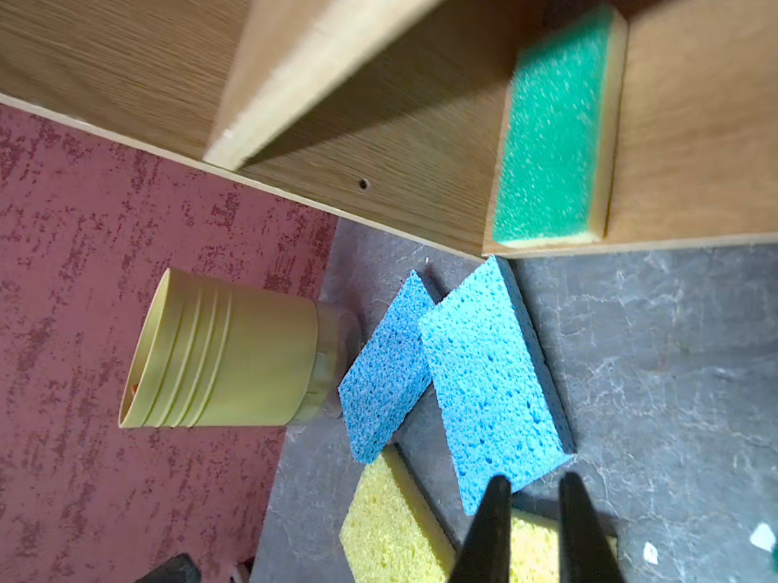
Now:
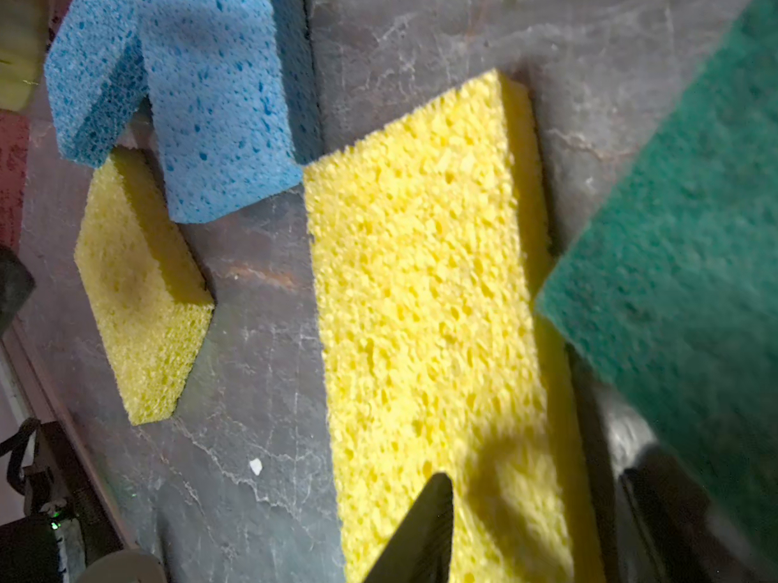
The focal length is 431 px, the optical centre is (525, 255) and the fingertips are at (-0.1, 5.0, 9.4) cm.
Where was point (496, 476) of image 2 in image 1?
out of view
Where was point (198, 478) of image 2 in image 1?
out of view
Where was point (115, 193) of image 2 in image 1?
[386, 483]
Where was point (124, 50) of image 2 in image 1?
[407, 387]
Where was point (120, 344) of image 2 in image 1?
out of view
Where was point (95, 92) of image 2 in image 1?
[383, 414]
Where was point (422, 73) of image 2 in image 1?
[630, 394]
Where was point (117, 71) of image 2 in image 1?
[400, 400]
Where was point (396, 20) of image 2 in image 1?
[604, 360]
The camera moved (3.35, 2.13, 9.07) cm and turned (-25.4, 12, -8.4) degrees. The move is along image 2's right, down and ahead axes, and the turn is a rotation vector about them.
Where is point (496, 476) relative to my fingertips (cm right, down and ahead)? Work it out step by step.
Same point in image 1: out of view, so can't triangulate
Estimated depth ≈ 9.7 cm
Right of the camera ≈ -0.7 cm
Down from the camera ≈ 4.7 cm
From the fingertips = (right, down, depth) − fingertips = (-0.7, 4.7, 9.7) − (-0.1, 5.0, 9.4) = (-0.6, -0.3, 0.3) cm
Would closing now pinch that exact spot? yes
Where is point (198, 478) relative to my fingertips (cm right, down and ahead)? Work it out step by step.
Same point in image 1: out of view, so can't triangulate
Estimated depth ≈ 20.5 cm
Right of the camera ≈ -15.6 cm
Down from the camera ≈ 10.0 cm
From the fingertips = (right, down, depth) − fingertips = (-15.6, 10.0, 20.5) − (-0.1, 5.0, 9.4) = (-15.5, 5.0, 11.1) cm
Would closing now pinch that exact spot? no
